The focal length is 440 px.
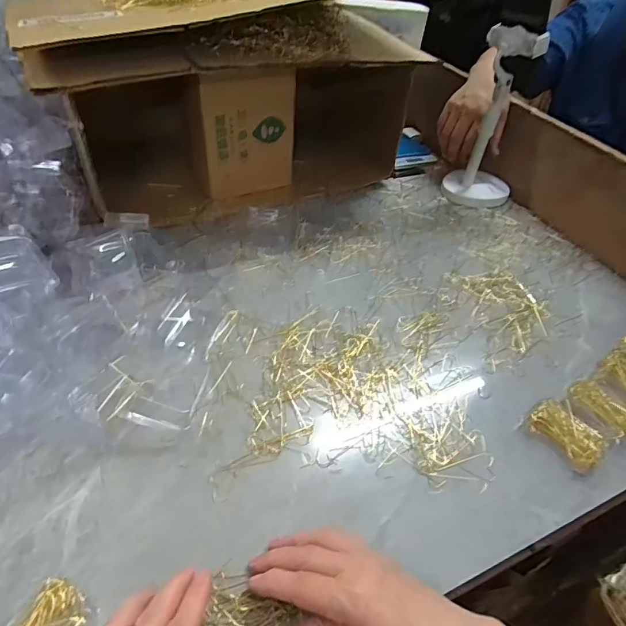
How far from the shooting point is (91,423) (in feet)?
1.380

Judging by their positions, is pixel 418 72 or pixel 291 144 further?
pixel 418 72

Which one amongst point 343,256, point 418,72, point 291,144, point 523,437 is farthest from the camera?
point 418,72

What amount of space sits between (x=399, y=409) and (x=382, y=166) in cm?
50.1

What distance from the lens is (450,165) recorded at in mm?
859

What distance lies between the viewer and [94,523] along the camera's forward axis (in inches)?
14.20

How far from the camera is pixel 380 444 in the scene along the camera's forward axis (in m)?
0.434

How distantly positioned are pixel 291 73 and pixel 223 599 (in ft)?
2.139

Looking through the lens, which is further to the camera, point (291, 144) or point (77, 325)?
point (291, 144)

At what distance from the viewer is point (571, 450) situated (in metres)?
0.436

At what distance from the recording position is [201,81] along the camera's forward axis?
61.3cm

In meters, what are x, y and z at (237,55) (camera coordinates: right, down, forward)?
(-0.096, -0.327, 0.563)

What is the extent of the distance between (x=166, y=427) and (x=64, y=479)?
92 millimetres

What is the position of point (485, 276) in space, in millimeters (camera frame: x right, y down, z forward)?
(260, -55, 665)

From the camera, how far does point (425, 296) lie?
1.992ft

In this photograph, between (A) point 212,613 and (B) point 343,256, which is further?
(B) point 343,256

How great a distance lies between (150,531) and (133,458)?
0.229ft

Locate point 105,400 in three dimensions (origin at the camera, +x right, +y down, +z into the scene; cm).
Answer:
(-20.3, 8.6, 43.4)

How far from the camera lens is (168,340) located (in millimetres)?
501

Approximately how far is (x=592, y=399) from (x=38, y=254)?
62.4 centimetres

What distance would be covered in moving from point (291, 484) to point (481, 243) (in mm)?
516

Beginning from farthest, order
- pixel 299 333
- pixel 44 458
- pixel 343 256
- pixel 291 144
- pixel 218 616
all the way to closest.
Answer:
pixel 291 144
pixel 343 256
pixel 299 333
pixel 44 458
pixel 218 616

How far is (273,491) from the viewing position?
389mm
